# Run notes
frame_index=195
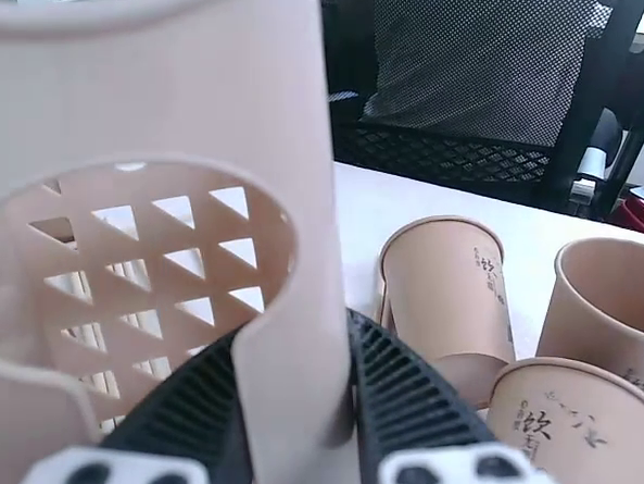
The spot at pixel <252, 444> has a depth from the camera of 4.0 inches.
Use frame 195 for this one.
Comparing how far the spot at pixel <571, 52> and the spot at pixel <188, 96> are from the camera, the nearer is the spot at pixel <188, 96>.
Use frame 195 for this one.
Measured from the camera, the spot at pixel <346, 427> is 4.3 inches away.
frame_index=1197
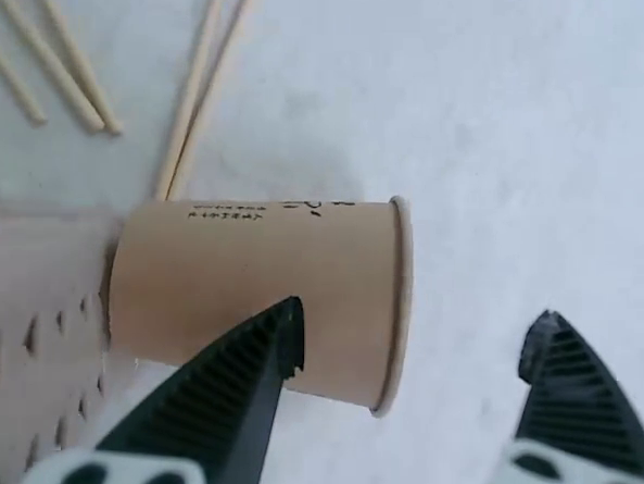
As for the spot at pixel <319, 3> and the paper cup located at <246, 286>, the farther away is the spot at pixel <319, 3>.
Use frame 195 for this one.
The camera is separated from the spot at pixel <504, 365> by 8.9 inches.
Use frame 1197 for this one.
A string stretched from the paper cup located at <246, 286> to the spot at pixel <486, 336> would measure 5.1 inches.
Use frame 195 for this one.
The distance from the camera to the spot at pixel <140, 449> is 3.2 inches.
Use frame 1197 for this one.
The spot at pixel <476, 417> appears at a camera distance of 9.1 inches.
